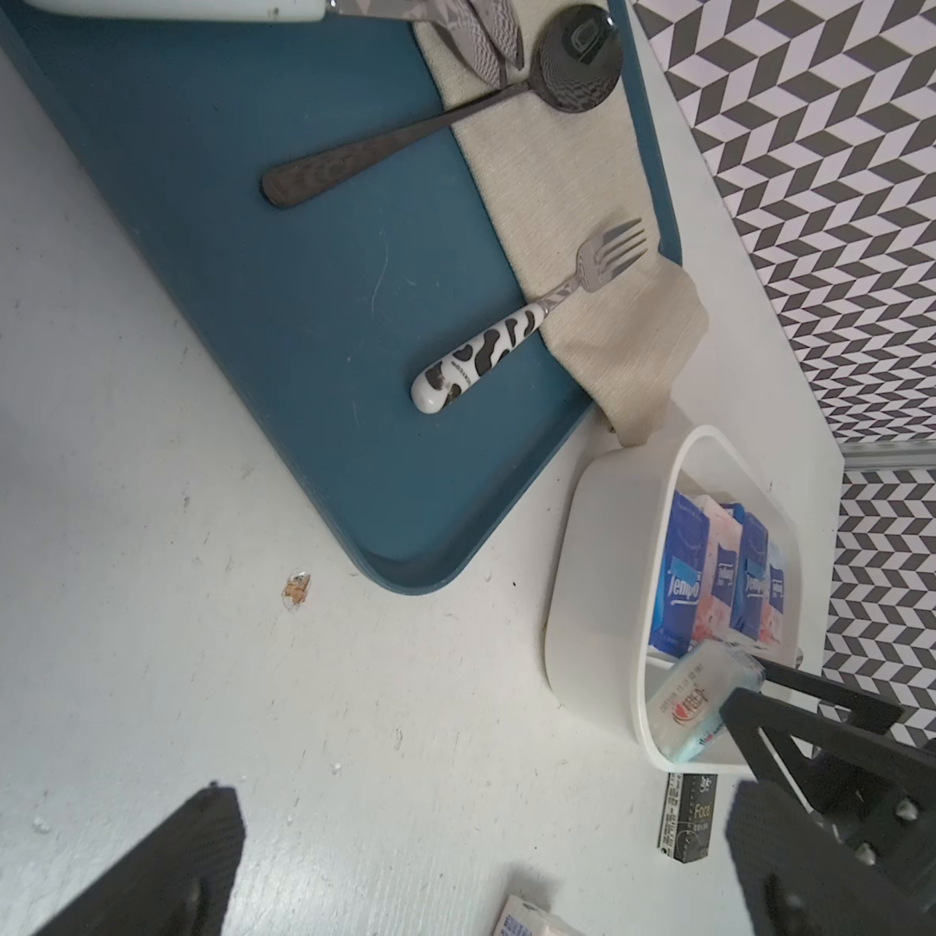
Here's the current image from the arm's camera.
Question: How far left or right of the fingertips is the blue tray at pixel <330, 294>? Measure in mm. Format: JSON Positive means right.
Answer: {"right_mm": -44}

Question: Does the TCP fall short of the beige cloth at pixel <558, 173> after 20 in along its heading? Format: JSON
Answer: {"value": false}

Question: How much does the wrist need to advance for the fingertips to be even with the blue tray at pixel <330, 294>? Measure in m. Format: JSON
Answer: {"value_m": 0.141}

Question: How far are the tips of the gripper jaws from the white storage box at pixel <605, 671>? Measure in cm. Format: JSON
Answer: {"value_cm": 17.2}

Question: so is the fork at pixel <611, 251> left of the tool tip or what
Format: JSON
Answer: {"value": false}

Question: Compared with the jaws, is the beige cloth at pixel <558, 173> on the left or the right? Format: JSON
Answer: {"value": "right"}

